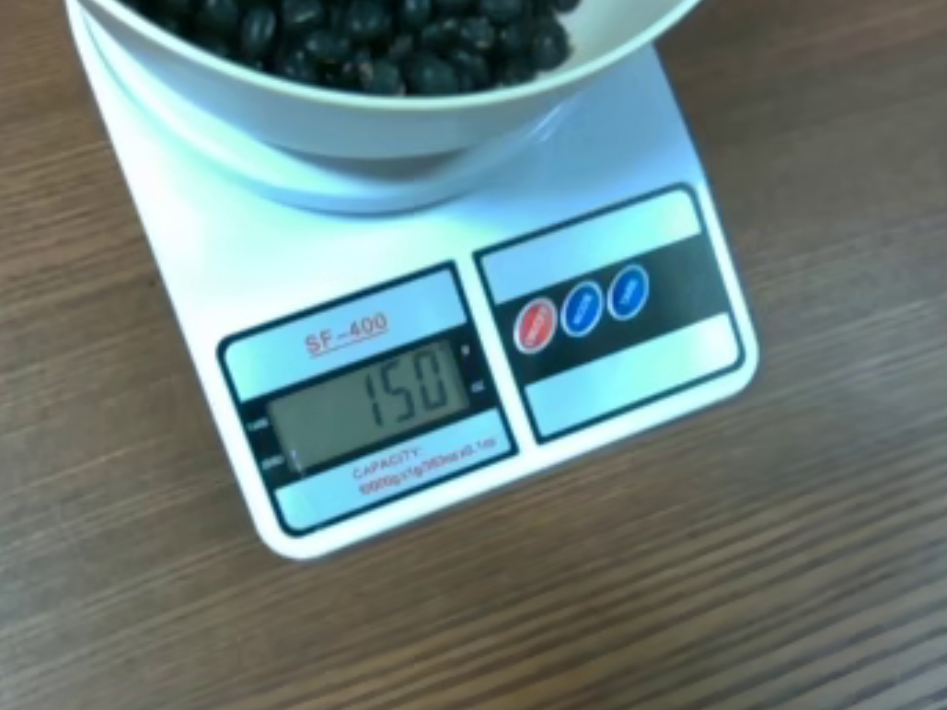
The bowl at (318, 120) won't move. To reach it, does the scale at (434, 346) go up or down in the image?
up
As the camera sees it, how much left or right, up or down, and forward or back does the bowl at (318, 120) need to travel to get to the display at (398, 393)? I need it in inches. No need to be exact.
right: 1, down: 2, forward: 3
